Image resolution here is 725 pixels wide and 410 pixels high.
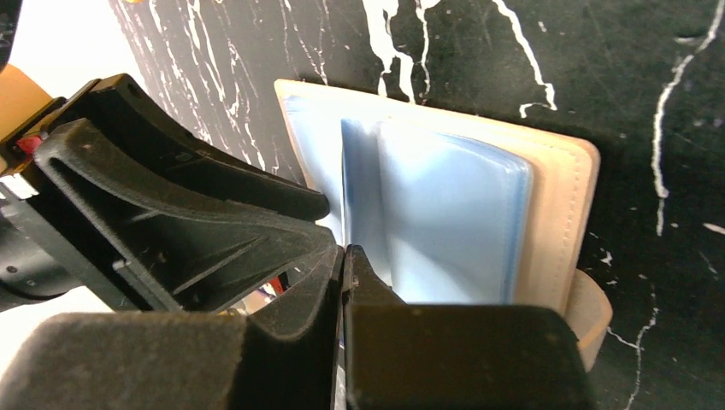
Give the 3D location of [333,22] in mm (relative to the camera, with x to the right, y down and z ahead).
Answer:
(-12, -75, 148)

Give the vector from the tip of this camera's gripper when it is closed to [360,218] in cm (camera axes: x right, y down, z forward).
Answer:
(0.6, -1.3, 3.7)

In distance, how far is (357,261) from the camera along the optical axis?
11.9 cm

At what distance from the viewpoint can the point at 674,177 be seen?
0.08 meters

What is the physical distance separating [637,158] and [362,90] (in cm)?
10.0

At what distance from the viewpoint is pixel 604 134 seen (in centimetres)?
8.7

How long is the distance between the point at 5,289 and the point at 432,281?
0.18m

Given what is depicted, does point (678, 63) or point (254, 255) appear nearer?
point (678, 63)

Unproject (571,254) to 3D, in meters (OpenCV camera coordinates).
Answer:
(0.057, 0.013, 0.101)

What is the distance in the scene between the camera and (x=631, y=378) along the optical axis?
0.11m

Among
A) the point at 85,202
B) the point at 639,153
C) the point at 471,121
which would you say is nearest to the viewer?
the point at 639,153

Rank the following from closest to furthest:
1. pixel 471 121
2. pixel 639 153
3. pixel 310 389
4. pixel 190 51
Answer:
pixel 310 389
pixel 639 153
pixel 471 121
pixel 190 51

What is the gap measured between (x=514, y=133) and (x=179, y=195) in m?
0.13

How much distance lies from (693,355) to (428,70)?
107 mm

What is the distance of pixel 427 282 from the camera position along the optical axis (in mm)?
164

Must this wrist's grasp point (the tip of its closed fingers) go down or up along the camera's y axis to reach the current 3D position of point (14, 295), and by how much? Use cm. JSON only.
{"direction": "down", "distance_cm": 2.0}

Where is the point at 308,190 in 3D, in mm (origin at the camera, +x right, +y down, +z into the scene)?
(-31, -11, 208)

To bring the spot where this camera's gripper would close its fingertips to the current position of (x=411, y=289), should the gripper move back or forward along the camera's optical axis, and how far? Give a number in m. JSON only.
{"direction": "forward", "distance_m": 0.028}

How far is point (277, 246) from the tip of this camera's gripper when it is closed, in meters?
0.05

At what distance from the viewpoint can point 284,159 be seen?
0.828 ft

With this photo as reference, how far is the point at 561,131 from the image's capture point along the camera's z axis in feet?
0.31

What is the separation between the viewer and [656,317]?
9.6cm

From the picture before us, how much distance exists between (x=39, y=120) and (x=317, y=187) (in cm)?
12.6

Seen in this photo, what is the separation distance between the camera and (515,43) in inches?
3.72

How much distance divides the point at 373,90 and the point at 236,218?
80 mm

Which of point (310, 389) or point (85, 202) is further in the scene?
point (85, 202)
